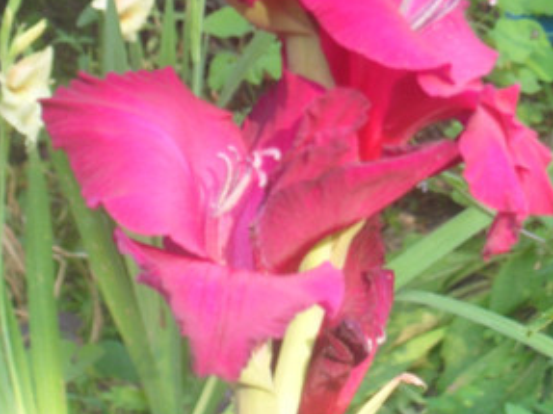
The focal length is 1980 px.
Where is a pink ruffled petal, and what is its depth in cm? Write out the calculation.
Position in the image: (230, 303)
Opposite edges: (139, 278), (336, 310)
Span in pixels = sqrt((336 - 139)^2 + (310 - 278)^2) = 200 px
Real span ≈ 5.8 cm
Depth = focal length * real span / span in pixels = 1980 * 5.8 / 200 = 57.4 cm
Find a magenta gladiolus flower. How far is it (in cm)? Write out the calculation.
Position in the image: (230, 197)
Opposite edges: (52, 139), (376, 212)
Span in pixels = sqrt((376 - 52)^2 + (212 - 139)^2) = 332 px
Real span ≈ 10.3 cm
Depth = focal length * real span / span in pixels = 1980 * 10.3 / 332 = 61.4 cm
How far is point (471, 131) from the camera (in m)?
0.626
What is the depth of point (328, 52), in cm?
64.4
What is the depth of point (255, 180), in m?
0.627
